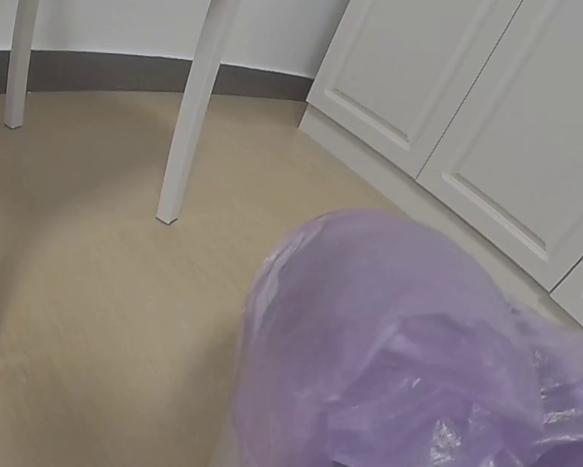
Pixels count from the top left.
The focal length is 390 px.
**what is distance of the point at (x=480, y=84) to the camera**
Around 74.7 centimetres.

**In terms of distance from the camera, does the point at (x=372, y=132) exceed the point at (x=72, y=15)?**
Yes.

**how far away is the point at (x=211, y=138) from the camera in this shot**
Around 86.0 centimetres.

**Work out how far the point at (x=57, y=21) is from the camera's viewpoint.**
Around 68.5 centimetres.

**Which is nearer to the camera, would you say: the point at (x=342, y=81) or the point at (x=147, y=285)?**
The point at (x=147, y=285).

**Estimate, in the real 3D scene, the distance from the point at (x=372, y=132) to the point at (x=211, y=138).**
Around 39.4 centimetres.

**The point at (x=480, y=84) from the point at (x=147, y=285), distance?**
Around 75.0 centimetres.

